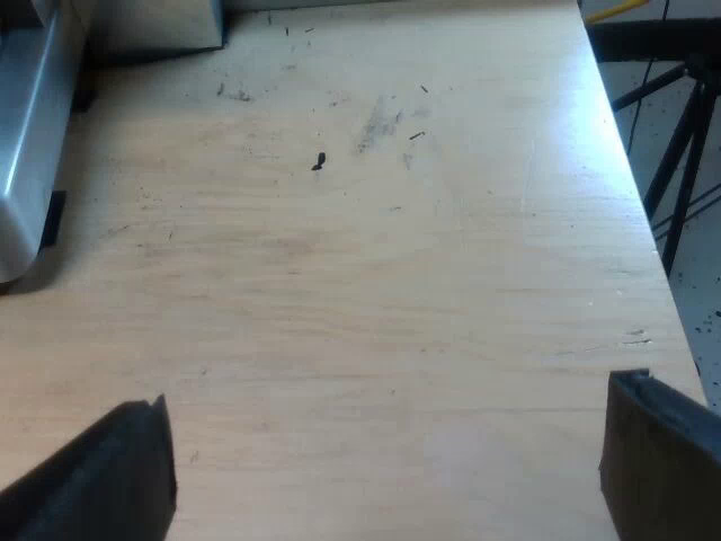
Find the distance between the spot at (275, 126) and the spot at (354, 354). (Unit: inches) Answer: Approx. 6.1in
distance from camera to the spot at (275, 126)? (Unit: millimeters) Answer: Approx. 397mm
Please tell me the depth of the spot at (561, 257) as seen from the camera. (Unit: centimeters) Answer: Approx. 33.8cm
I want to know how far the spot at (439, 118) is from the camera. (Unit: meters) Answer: Approx. 0.394m
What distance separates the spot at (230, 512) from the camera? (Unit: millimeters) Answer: Approx. 278mm
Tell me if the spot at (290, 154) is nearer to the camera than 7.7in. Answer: No
